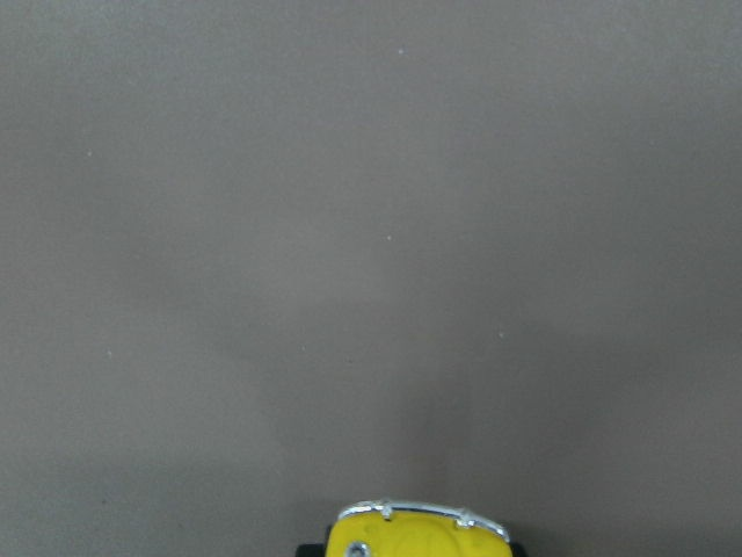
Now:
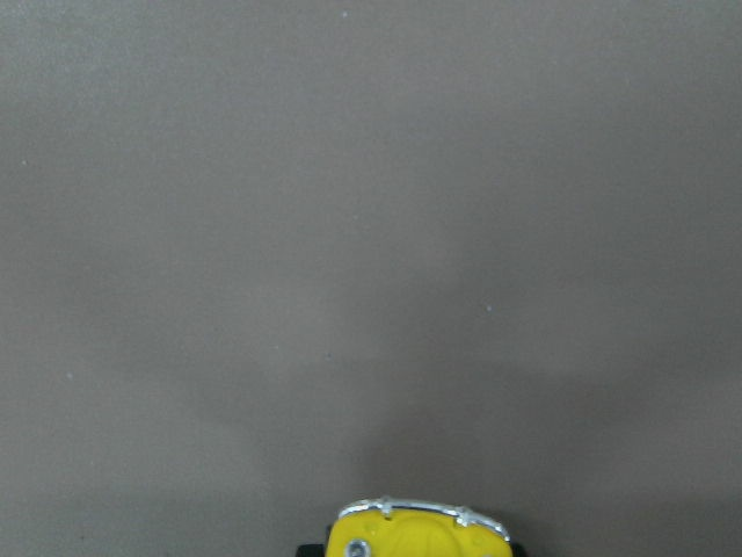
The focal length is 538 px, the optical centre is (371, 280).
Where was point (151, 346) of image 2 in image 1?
[187, 334]
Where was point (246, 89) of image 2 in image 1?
[301, 109]
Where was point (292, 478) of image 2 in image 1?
[303, 469]
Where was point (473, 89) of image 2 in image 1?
[510, 132]
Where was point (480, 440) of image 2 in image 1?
[479, 453]
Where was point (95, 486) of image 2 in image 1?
[121, 456]
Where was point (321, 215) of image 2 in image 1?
[357, 231]
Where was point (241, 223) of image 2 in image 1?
[283, 230]
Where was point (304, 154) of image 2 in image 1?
[347, 174]
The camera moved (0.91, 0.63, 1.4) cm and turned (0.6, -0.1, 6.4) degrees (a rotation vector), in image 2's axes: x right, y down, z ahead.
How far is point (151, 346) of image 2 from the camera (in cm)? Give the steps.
Same point in image 1: (187, 334)
Lens distortion: small
With the camera's turn undone = (187, 334) rotated by (-0.6, 0.1, -6.4) degrees = (195, 360)
Parallax in x = 195 - 151 = 44 px
Pixels from centre = 195 - 371 = -176 px
Depth = (focal length · move right - pixels from centre · move ahead) / parallax = (538 · 0.91 - (-176) · 1.4) / 44 = (489.58 - (-246.4)) / 44 = 735.98 / 44 = 16.7 cm
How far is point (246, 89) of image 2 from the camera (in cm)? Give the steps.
Same point in image 1: (301, 109)
Lens distortion: small
With the camera's turn undone = (301, 109) rotated by (-0.6, 0.1, -6.4) degrees = (284, 124)
Parallax in x = 284 - 246 = 38 px
Pixels from centre = 284 - 371 = -87 px
Depth = (focal length · move right - pixels from centre · move ahead) / parallax = (538 · 0.91 - (-87) · 1.4) / 38 = (489.58 - (-121.8)) / 38 = 611.38 / 38 = 16.1 cm
